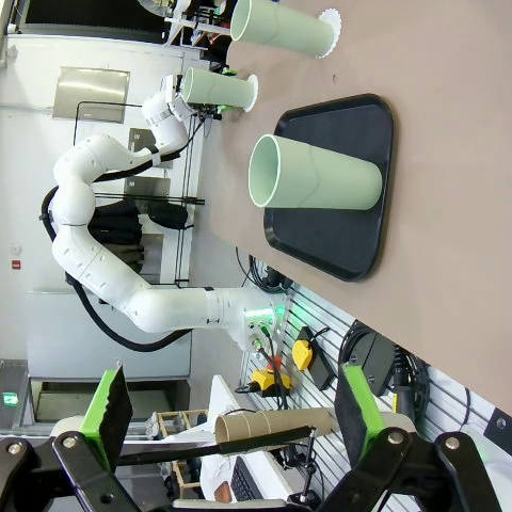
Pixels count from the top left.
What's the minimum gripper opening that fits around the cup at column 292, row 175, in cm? ~7.2 cm
